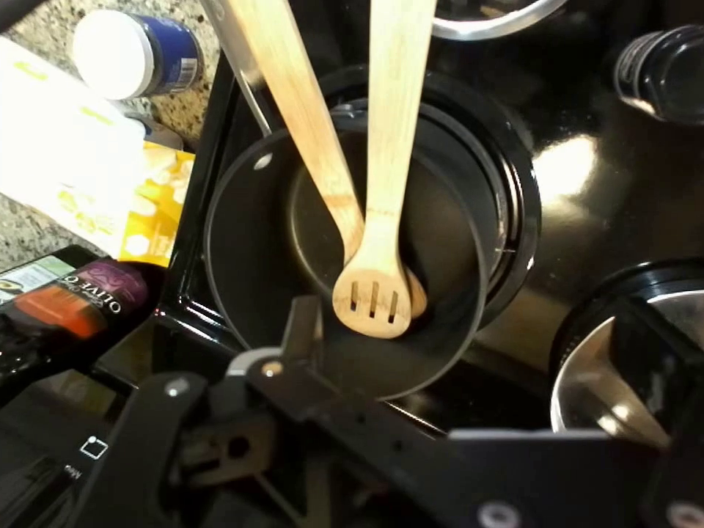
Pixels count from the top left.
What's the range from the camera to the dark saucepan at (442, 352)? approx. 34.5 cm
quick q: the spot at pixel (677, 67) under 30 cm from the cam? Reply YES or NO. YES
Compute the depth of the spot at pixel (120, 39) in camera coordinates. approx. 41.9 cm
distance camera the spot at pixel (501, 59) approx. 36.9 cm
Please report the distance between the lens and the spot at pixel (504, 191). approx. 38.2 cm
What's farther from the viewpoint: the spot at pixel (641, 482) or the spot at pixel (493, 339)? the spot at pixel (493, 339)
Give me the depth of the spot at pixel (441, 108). approx. 38.1 cm
